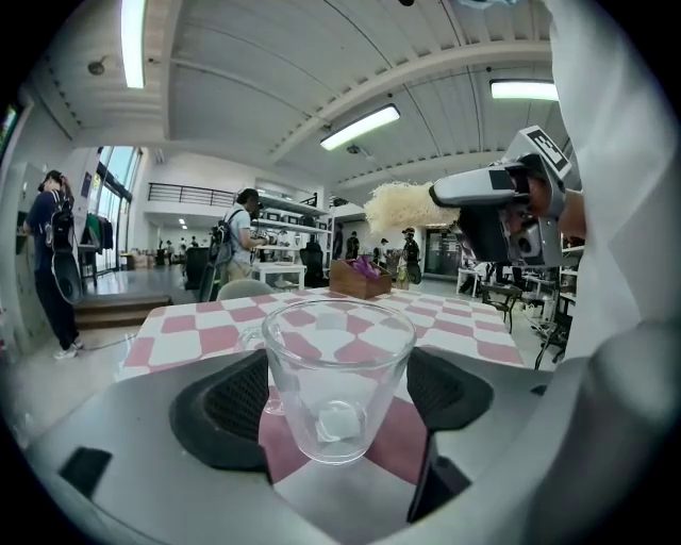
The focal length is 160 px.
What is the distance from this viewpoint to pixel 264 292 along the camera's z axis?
750 mm

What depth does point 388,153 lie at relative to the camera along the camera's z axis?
8.377 ft

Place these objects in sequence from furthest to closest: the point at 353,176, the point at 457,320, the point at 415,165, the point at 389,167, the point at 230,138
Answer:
the point at 353,176 → the point at 389,167 → the point at 415,165 → the point at 230,138 → the point at 457,320

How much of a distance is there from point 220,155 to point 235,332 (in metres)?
3.475

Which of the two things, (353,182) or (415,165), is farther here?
(353,182)

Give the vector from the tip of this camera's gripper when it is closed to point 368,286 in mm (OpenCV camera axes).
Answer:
(76, -7, 390)

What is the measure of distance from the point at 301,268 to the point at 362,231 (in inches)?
153.81

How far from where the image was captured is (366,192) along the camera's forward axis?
176.87 inches

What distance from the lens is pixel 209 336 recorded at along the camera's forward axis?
0.199 meters

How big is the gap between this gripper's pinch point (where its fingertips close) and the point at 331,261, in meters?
0.491

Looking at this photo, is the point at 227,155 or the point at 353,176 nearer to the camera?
the point at 227,155

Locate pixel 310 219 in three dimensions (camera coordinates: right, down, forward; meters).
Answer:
(-0.654, -1.075, 3.175)

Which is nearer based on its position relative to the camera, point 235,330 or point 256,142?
point 235,330

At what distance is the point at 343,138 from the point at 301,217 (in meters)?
1.634

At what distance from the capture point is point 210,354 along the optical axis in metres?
0.161

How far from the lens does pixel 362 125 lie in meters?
1.522

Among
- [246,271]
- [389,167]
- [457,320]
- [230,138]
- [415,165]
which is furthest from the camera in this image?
[389,167]

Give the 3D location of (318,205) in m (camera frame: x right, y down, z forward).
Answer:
(-0.589, -1.670, 3.857)

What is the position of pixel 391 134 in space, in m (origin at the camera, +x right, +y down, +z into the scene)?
(0.772, -2.176, 2.026)

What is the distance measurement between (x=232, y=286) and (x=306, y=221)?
106.53 inches

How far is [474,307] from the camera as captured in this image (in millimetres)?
444

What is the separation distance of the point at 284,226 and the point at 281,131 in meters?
1.632

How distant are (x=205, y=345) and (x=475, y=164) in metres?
3.845

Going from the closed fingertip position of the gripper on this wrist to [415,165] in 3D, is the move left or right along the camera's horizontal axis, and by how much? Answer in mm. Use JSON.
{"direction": "right", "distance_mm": 1446}

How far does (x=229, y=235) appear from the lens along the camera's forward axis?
1.327 m

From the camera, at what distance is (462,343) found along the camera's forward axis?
23.1 cm

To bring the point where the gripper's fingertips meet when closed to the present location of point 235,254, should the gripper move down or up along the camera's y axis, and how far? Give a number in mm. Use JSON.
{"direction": "up", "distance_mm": 219}
